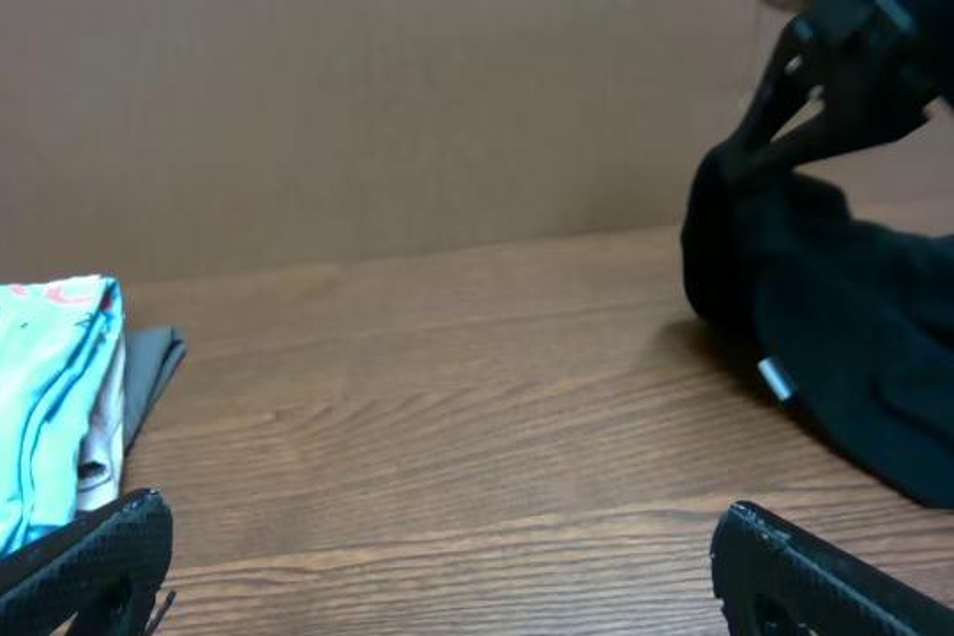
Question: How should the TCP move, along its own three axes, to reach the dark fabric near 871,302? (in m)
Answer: Right by 0.270 metres, then down by 0.077 metres, then forward by 0.260 metres

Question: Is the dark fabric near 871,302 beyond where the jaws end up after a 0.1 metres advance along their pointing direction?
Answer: Yes

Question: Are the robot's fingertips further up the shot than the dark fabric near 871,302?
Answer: No

